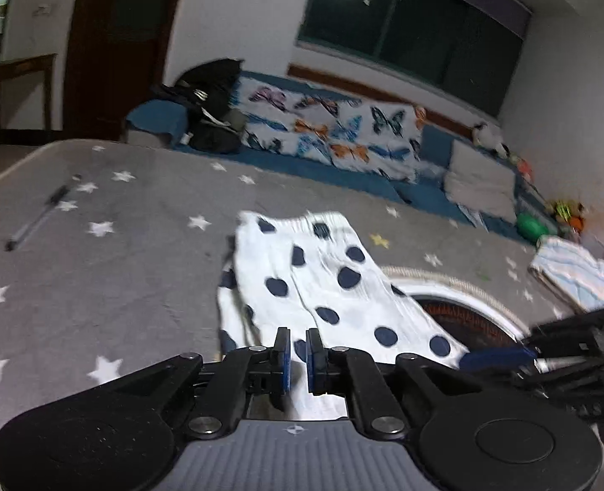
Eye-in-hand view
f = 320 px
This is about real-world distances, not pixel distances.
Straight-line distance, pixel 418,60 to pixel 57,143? 277.5 centimeters.
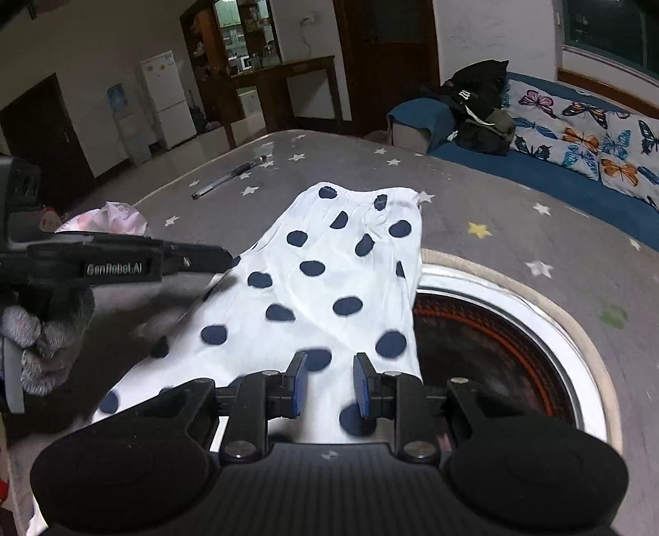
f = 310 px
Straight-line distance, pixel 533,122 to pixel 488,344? 154.3 centimeters.
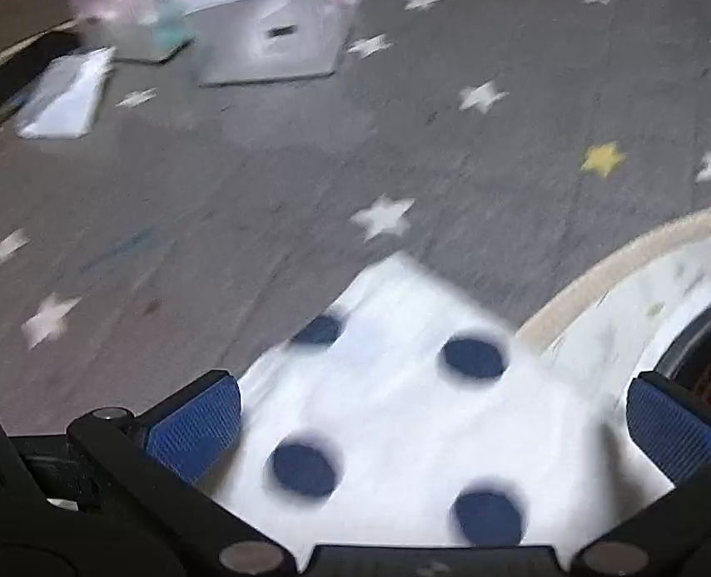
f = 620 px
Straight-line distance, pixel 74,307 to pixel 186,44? 22.1 centimeters.
